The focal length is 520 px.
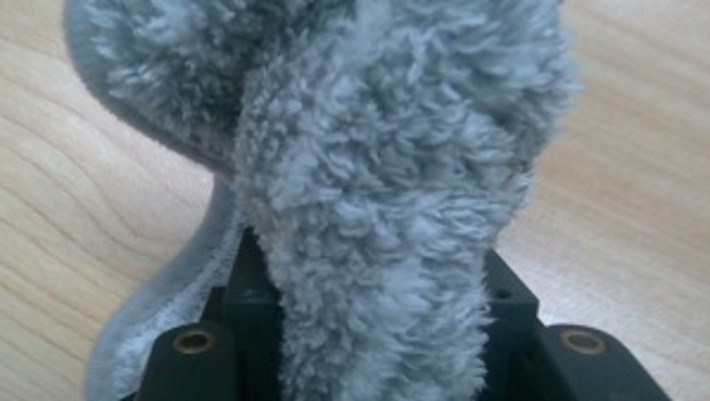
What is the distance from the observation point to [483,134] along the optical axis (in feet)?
0.214

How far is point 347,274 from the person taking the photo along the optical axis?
6.8 cm

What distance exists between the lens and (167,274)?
12.3 centimetres

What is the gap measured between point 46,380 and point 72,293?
2.3 centimetres

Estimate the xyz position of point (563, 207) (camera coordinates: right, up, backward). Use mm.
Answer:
(59, -2, -151)

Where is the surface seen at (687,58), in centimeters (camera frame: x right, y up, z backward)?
(10.3, 4.4, -17.2)

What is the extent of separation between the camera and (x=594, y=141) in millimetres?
159

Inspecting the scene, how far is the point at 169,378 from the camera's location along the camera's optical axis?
0.061 meters

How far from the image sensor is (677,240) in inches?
5.93

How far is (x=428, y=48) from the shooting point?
63mm

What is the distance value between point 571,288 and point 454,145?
9.6cm

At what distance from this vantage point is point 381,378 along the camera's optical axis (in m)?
0.069

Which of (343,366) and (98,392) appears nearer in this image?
(343,366)

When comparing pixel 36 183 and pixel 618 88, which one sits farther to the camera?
pixel 618 88

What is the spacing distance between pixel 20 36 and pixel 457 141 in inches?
6.14

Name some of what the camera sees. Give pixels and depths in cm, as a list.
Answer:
- grey fleece cloth (378, 122): 6.5 cm

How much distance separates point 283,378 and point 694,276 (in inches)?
4.97

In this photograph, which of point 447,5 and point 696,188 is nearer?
point 447,5
